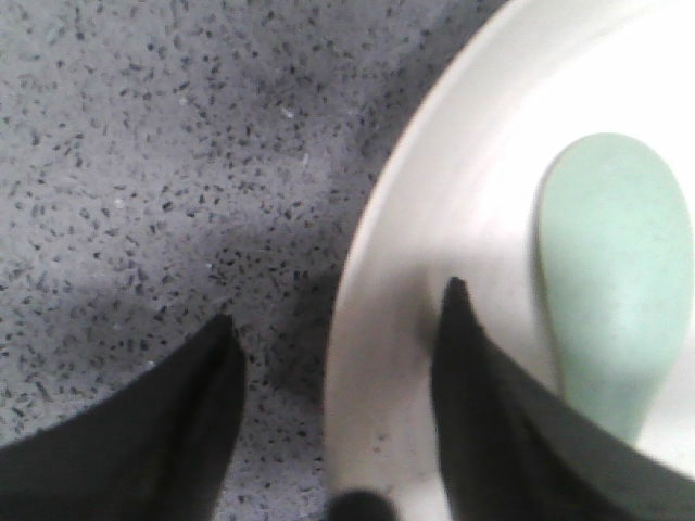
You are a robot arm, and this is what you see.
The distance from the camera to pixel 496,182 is 12.6 centimetres.
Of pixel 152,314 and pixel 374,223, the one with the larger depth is pixel 152,314.
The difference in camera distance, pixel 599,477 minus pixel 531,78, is -6.3 centimetres.
